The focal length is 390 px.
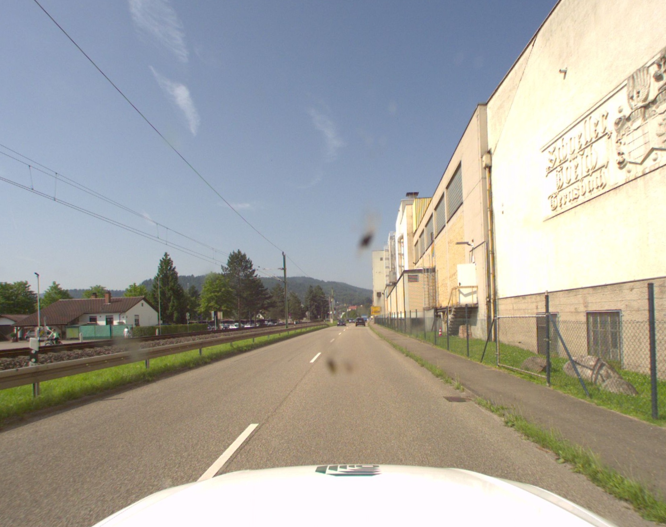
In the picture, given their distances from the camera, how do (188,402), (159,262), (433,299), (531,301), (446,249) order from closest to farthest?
(188,402)
(531,301)
(446,249)
(433,299)
(159,262)

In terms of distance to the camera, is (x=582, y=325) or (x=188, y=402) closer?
(x=188, y=402)

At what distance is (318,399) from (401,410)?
180 cm

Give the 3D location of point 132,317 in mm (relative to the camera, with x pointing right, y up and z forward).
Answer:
(-28695, -7873, 56013)

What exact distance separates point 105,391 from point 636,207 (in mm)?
13071

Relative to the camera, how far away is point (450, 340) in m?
19.5

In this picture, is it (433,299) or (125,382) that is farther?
(433,299)

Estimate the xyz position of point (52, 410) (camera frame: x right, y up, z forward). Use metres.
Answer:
(-4.83, -2.51, 6.56)

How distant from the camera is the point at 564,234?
1264 centimetres

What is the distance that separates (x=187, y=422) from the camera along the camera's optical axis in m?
5.73

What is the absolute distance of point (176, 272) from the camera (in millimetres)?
69121

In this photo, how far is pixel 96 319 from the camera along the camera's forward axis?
178ft

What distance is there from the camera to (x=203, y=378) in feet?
34.5

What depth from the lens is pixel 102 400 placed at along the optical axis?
7.66 meters

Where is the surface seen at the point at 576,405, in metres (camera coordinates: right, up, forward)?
(3.92, -2.25, 5.92)

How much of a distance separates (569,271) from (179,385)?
470 inches

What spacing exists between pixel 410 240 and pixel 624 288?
38949mm

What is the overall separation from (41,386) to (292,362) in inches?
297

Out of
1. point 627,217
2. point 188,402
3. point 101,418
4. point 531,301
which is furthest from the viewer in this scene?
point 531,301

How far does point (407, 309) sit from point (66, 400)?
27364 mm

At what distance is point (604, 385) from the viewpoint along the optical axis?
7.04 meters

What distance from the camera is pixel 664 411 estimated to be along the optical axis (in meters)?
5.14

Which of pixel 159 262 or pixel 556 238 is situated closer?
pixel 556 238
